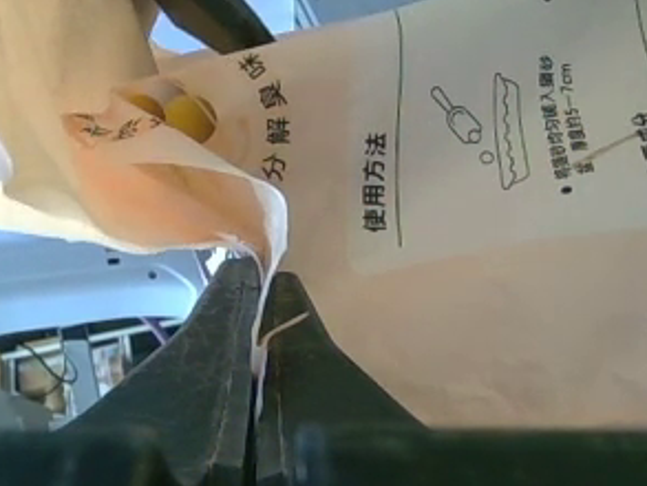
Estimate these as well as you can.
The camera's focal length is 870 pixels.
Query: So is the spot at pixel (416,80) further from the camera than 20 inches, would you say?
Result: no
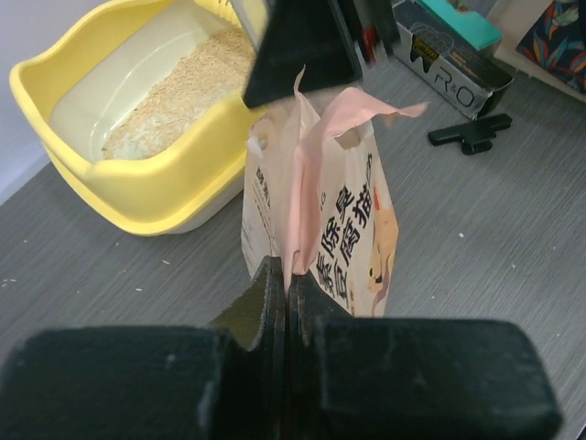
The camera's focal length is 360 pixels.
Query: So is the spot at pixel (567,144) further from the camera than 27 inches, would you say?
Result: no
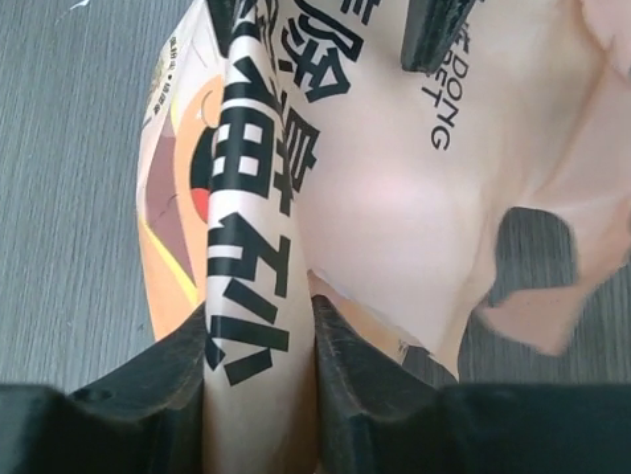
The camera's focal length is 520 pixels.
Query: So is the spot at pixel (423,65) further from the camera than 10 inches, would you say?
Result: no
